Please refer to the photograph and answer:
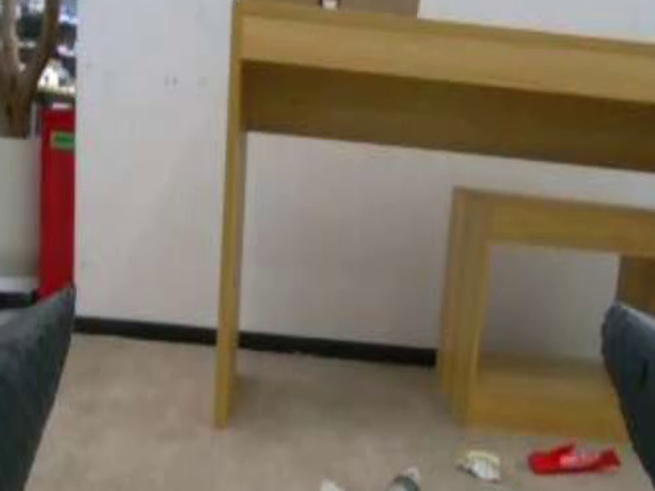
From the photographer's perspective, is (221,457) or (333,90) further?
(333,90)

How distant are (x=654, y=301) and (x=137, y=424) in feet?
4.770

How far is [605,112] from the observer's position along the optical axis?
1.887 meters

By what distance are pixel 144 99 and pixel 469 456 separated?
131.6 cm

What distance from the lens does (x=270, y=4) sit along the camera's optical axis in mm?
1502

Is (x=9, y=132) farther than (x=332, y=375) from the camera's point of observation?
Yes

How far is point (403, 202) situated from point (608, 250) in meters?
0.671

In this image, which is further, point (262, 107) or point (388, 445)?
point (262, 107)

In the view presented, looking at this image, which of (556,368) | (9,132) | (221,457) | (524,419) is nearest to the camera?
(221,457)

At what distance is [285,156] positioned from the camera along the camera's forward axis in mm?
2152

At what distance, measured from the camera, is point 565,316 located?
2.228m

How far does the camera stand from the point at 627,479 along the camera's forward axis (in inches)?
60.94

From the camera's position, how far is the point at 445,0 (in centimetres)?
212.4

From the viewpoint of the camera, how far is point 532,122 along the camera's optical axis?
73.96 inches

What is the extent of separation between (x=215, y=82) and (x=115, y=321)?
2.242 ft

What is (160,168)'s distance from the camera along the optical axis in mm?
2110

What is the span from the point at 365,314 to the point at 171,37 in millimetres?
928

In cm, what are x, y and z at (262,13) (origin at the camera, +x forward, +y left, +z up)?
(150.1, 15.1, 39.3)

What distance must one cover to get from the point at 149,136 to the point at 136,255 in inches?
11.67

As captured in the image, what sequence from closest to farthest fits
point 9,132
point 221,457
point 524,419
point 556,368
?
point 221,457
point 524,419
point 556,368
point 9,132

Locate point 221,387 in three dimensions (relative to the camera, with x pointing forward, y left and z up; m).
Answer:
(1.558, 0.262, -0.263)

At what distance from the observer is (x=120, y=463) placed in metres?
1.343

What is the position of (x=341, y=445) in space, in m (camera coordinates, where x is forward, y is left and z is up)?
(1.554, -0.033, -0.368)
